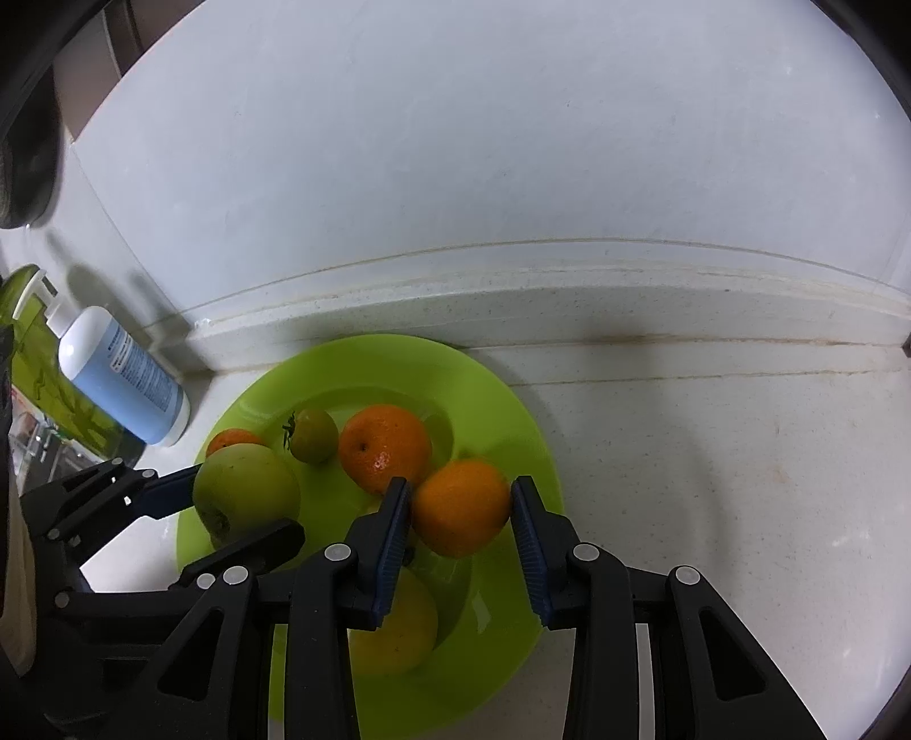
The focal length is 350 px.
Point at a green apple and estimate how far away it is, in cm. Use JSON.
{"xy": [246, 490], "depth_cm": 11.7}
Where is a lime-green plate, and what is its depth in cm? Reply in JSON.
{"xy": [513, 432], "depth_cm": 15.8}
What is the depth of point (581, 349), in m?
0.202
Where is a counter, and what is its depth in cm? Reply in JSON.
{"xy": [712, 456], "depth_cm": 14.9}
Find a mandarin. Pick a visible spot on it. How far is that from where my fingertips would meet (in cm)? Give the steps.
Where the fingertips would meet: pixel (463, 489), depth ≈ 12.9 cm
Mandarin: pixel (460, 508), depth ≈ 10.2 cm
Forward = object depth - fingertip depth = 10.2 - 12.9 = -2.7 cm
Right of the fingertips ≈ -0.1 cm
Down from the fingertips ≈ -0.2 cm
Distance = √(forward² + right² + down²) = √((-2.7)² + (-0.1)² + (-0.2)²) = 2.7 cm
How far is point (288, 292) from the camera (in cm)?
20.2
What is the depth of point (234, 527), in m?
0.112
